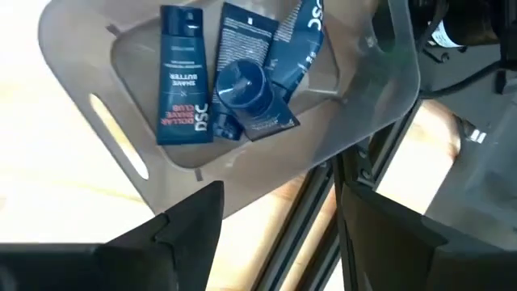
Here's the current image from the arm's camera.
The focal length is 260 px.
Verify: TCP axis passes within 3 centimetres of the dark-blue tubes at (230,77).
no
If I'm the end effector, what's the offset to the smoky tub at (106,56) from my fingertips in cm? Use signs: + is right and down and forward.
[-12.2, -5.0, 10.4]
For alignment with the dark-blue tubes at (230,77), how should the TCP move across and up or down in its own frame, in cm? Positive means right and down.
[-3.0, -3.8]
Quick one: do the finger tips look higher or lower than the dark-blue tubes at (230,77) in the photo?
lower
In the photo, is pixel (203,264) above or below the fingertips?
below
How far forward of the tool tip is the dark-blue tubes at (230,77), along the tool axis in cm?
8.4
